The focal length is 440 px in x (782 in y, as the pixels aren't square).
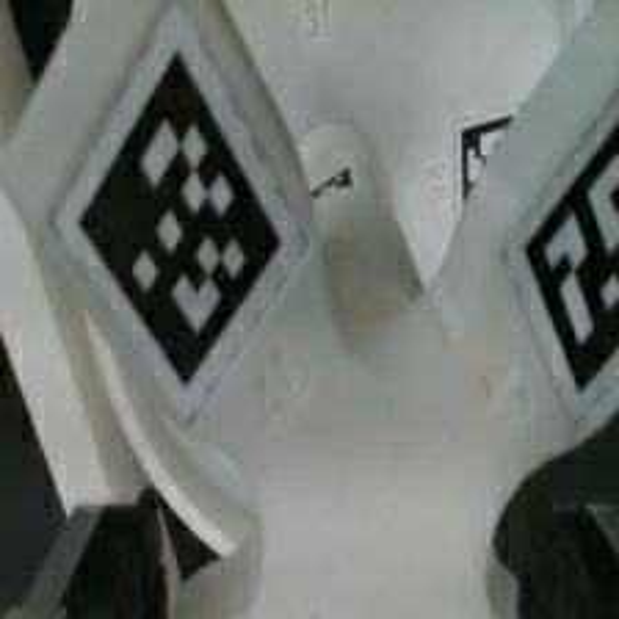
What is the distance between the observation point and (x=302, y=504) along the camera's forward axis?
0.245 ft

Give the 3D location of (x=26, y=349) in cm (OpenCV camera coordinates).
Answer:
(-10.8, 0.9, 16.4)

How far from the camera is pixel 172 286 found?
65 millimetres

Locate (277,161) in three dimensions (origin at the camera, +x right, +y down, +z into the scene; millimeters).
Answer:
(-5, -12, 63)

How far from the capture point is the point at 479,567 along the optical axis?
81 millimetres

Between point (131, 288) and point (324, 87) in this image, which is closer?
point (131, 288)

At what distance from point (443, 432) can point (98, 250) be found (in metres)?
0.056

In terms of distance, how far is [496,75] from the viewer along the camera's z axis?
17.1 cm

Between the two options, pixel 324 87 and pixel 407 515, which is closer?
pixel 407 515

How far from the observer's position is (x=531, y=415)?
74 millimetres

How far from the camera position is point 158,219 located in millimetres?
63

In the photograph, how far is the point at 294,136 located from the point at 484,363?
115 millimetres

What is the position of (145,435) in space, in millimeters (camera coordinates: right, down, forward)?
(-73, 32, 189)

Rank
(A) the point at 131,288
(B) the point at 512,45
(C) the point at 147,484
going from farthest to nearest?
(C) the point at 147,484 → (B) the point at 512,45 → (A) the point at 131,288

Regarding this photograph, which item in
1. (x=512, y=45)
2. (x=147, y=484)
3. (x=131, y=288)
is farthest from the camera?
(x=147, y=484)

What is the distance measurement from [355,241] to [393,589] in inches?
1.68

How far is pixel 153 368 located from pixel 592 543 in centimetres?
7.2

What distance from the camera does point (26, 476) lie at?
0.667ft

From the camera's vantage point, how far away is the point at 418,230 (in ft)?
0.602

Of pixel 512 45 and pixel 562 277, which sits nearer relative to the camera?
pixel 562 277

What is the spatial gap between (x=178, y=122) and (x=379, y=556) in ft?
0.175

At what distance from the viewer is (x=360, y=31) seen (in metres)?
0.165
